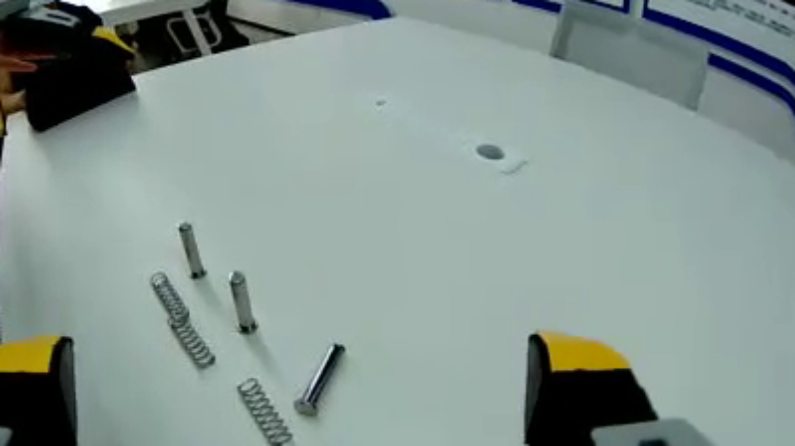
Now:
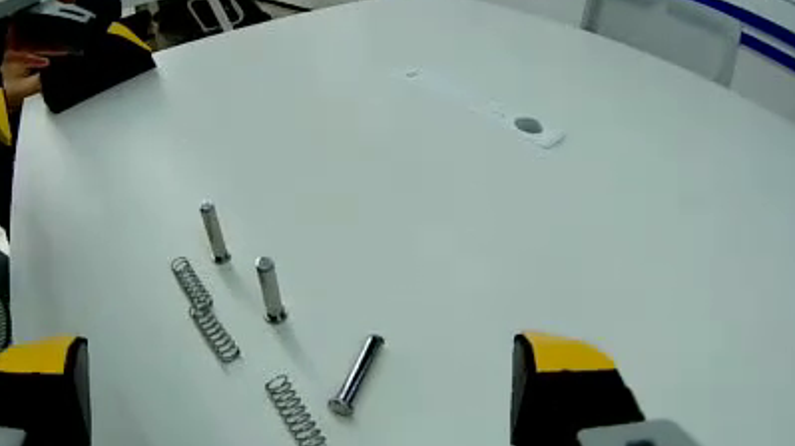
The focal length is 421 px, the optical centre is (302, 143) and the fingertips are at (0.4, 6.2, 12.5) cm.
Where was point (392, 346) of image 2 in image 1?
[353, 354]
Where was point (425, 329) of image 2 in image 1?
[386, 339]
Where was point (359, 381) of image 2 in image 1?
[323, 384]
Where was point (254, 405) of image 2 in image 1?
[226, 406]
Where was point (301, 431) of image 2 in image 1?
[270, 428]
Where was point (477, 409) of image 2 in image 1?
[444, 412]
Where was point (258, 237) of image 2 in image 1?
[231, 254]
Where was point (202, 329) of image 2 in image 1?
[179, 338]
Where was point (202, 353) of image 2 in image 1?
[179, 359]
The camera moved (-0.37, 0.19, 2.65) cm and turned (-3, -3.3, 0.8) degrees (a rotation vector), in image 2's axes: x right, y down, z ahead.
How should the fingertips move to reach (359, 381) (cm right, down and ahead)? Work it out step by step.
Match in image 1: (323, 384)
Lens distortion: too large to triangulate
Depth: about 22.6 cm
Right of the camera: about 3.5 cm
Down from the camera: about 14.5 cm
From the fingertips = (right, down, depth) - fingertips = (3.5, 14.5, 22.6) - (0.4, 6.2, 12.5) = (3.1, 8.3, 10.1) cm
Between the fingers? no
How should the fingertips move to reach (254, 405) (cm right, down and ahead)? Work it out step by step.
Match in image 1: (226, 406)
Lens distortion: too large to triangulate
Depth: about 22.2 cm
Right of the camera: about -3.0 cm
Down from the camera: about 16.1 cm
From the fingertips = (right, down, depth) - fingertips = (-3.0, 16.1, 22.2) - (0.4, 6.2, 12.5) = (-3.4, 9.9, 9.7) cm
Between the fingers? no
